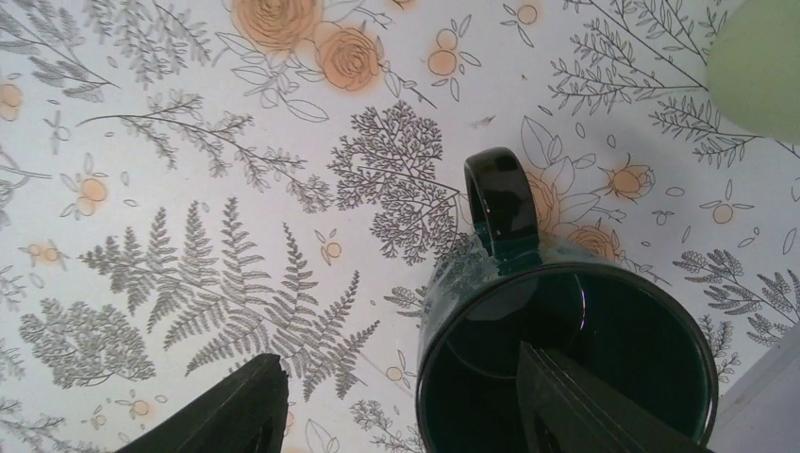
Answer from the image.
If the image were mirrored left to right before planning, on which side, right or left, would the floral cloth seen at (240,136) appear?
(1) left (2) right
2
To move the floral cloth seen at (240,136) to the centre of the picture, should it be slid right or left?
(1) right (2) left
1
